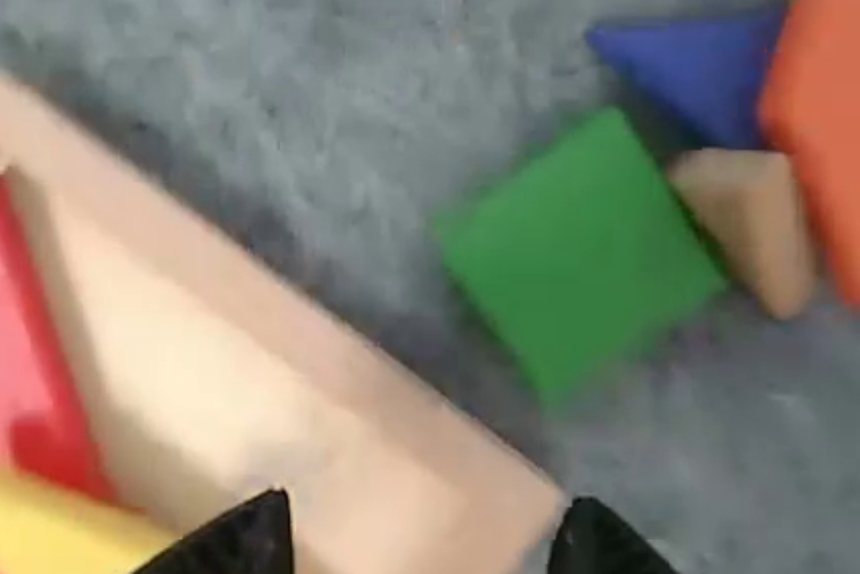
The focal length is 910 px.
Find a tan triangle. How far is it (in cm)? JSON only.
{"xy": [751, 226], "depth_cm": 13.6}
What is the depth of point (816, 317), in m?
0.16
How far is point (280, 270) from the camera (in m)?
0.16
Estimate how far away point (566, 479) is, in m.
0.17
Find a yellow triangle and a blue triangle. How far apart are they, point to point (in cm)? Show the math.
Yellow triangle: at (72, 550), depth ≈ 15.0 cm
Blue triangle: at (692, 63), depth ≈ 14.4 cm
Offset in the image plane ≈ 12.6 cm
Depth offset = 15.0 − 14.4 = 0.6 cm
Total distance = √(offset in the image plane² + depth offset²) = √(12.6² + 0.6²) = 12.6 cm
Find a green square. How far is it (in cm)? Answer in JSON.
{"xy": [579, 254], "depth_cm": 14.8}
